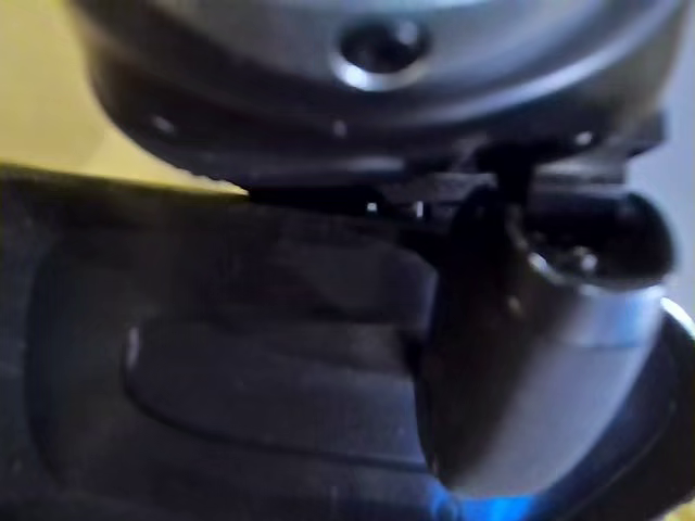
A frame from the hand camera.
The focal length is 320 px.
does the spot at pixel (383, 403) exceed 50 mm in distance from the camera Yes.
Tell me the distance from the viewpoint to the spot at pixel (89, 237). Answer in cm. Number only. 8.6
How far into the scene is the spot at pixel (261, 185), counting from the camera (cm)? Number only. 6.4
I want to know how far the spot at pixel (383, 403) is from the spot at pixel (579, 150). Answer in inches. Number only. 3.8
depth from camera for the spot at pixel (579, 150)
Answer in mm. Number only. 44
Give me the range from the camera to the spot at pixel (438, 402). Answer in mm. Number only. 80
